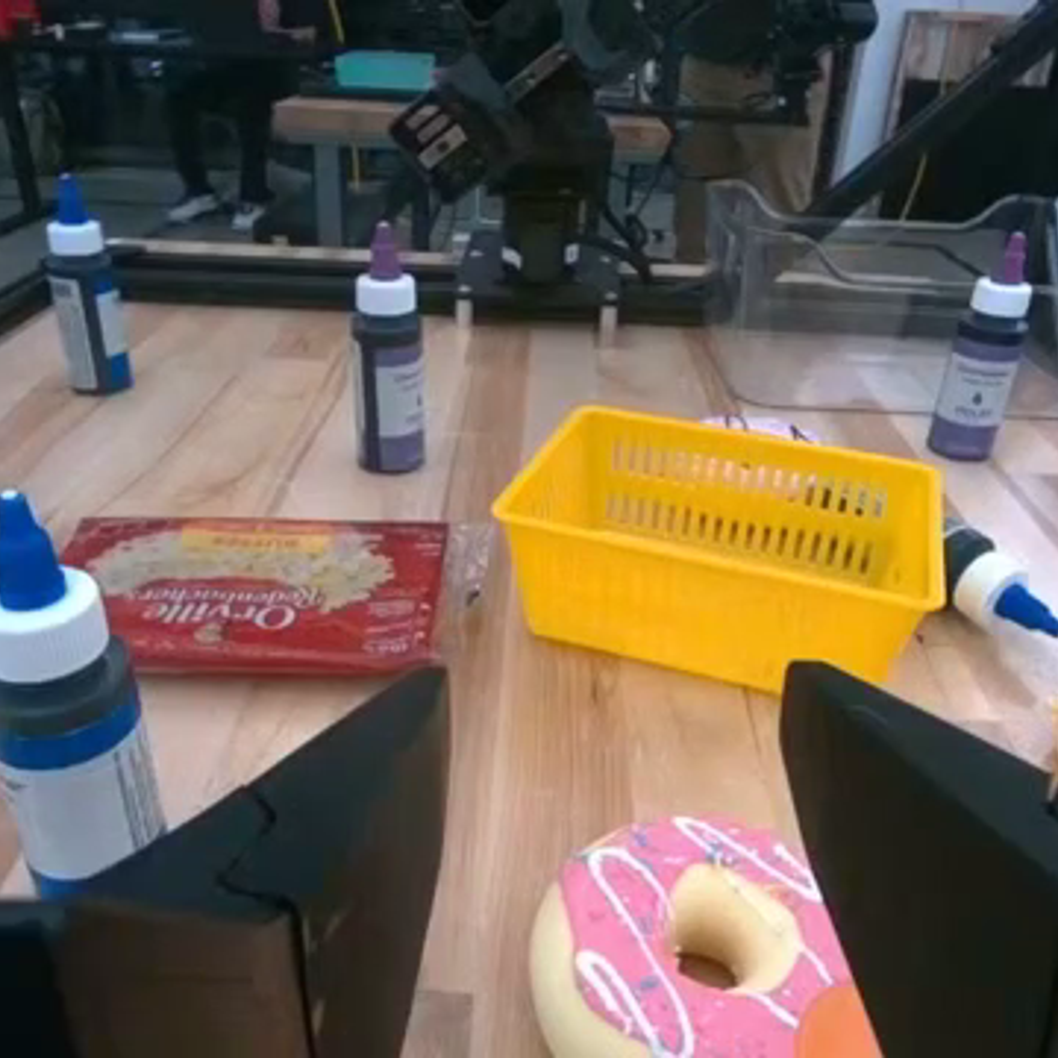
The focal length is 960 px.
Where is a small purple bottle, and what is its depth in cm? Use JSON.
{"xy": [988, 348], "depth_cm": 50.6}
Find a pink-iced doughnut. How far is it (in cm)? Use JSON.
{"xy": [695, 886], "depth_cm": 23.7}
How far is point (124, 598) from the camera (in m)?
0.354
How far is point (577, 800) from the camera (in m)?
0.299
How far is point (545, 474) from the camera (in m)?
0.380
